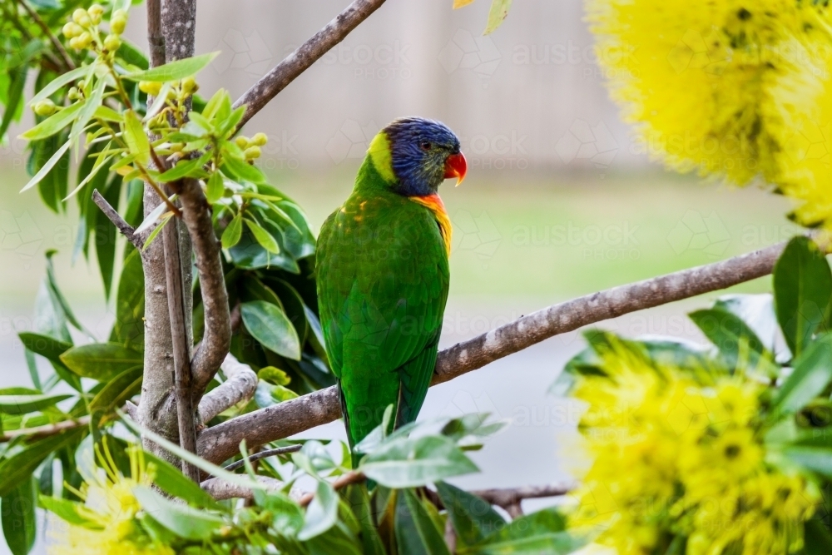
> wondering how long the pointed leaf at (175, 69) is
51 mm
